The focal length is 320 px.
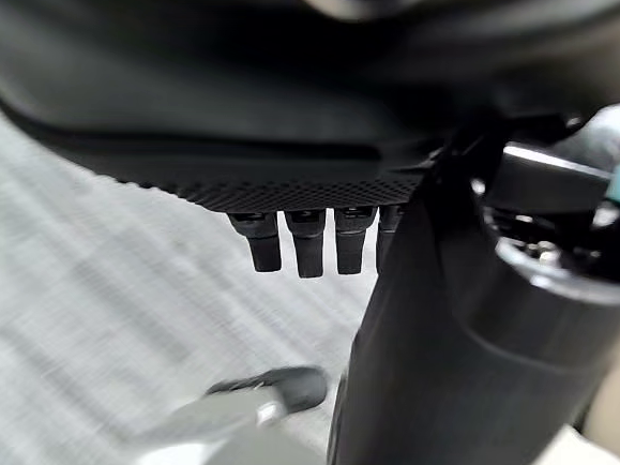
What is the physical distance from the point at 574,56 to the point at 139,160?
0.253 ft

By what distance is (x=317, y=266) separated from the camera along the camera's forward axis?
0.172 m

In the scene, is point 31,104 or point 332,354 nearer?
point 31,104

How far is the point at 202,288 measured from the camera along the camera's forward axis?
601mm

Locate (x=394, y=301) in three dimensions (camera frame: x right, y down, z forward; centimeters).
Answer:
(1.6, 1.3, 6.2)

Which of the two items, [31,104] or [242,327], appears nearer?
[31,104]

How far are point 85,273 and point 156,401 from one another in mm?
250

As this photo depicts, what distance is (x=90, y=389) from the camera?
0.551 m

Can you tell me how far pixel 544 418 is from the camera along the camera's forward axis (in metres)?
0.049

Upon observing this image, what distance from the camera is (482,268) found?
0.047 metres

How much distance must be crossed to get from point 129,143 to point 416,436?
3.01 inches

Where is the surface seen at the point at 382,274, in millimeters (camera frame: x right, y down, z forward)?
(16, 9, 68)

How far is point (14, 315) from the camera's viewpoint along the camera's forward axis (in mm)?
558

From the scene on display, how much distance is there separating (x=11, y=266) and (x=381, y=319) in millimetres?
725

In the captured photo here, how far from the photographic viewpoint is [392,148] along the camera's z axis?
0.199 ft

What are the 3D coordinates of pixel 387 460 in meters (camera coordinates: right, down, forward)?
(0.016, 0.046, 0.065)

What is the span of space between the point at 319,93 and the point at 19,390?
72.2 cm

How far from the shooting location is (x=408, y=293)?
59mm

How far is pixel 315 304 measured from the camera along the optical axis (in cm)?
61.4

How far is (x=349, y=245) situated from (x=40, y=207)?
0.667 metres

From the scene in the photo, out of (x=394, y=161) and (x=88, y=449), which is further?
(x=88, y=449)
